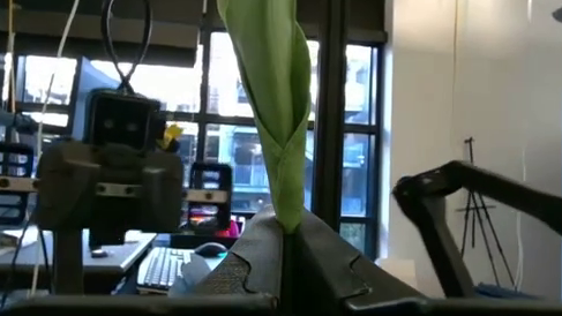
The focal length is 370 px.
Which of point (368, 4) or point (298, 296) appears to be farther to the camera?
point (368, 4)

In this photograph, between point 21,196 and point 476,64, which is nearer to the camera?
point 21,196

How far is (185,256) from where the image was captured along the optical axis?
119.4 cm

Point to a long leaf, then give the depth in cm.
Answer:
(283, 209), 9.3 cm

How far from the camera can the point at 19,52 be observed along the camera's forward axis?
278.7 cm

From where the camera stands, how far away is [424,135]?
319.3cm

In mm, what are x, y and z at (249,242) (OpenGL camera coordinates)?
(-7, -18, -78)

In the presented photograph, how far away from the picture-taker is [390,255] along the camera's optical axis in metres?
3.120

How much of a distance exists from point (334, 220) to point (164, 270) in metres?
0.645

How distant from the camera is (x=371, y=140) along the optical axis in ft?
11.466

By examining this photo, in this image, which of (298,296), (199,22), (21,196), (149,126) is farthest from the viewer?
(199,22)

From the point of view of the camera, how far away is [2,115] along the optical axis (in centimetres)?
90.2

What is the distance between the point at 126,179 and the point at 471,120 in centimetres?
342.1

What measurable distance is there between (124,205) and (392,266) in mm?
2926

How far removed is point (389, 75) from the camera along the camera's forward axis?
3224 mm

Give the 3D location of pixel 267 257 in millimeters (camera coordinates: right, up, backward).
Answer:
(-3, -19, -71)

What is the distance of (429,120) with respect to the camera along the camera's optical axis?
3199 mm

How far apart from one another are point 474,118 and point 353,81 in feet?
3.455
